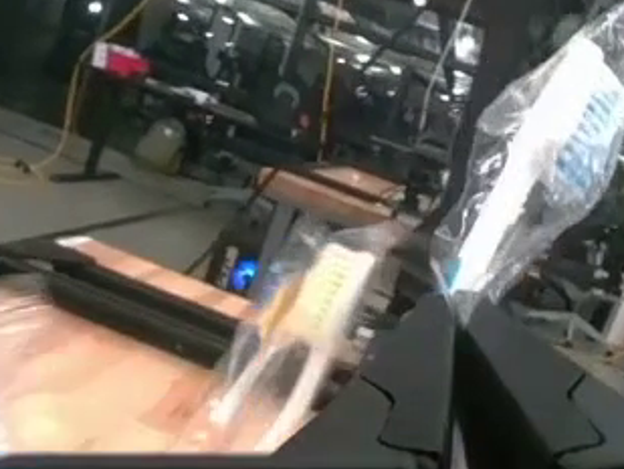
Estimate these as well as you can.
Operator: Estimate how far from the lens the point at (237, 134) is.
[a] 10.4 m [b] 6.9 m [c] 4.5 m [d] 3.0 m
Robot: [c]
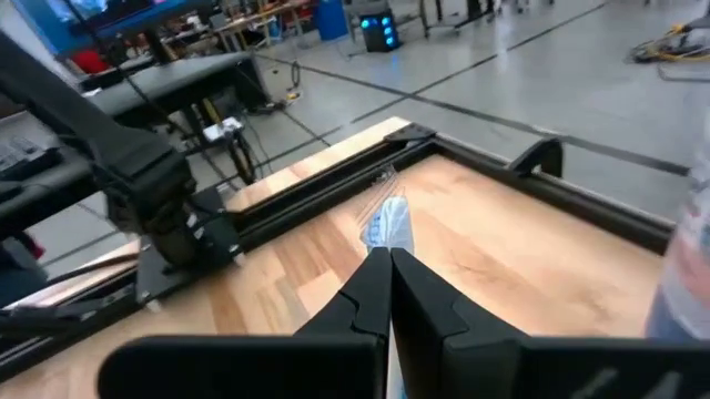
Operator: Estimate how far from the lens the point at (631, 144) is.
[a] 1.8 m [b] 0.9 m
Robot: [a]
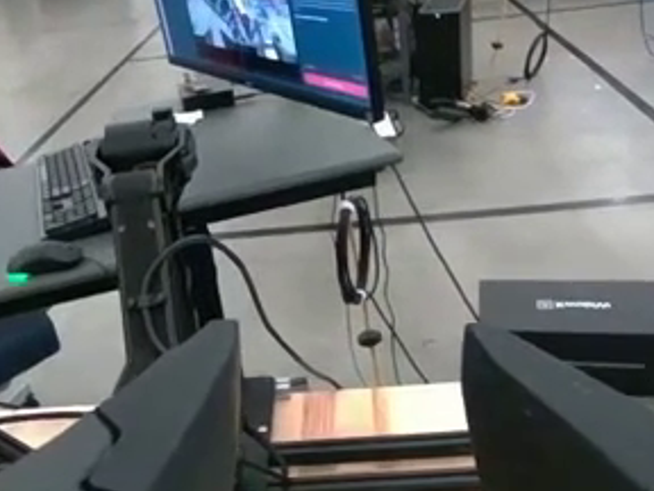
Operator: Estimate how far from the lens the point at (634, 28) is.
[a] 5.3 m [b] 2.8 m
Robot: [a]
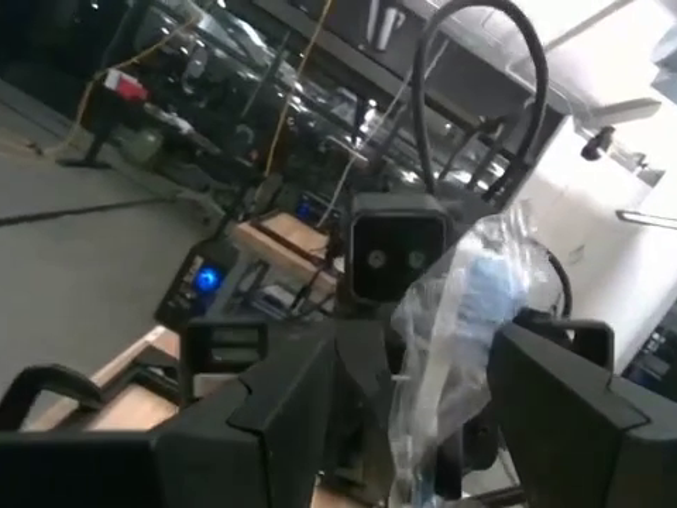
Operator: Estimate how far from the lens the point at (629, 177) is.
[a] 4.2 m [b] 8.2 m [c] 1.1 m [d] 2.2 m
Robot: [a]
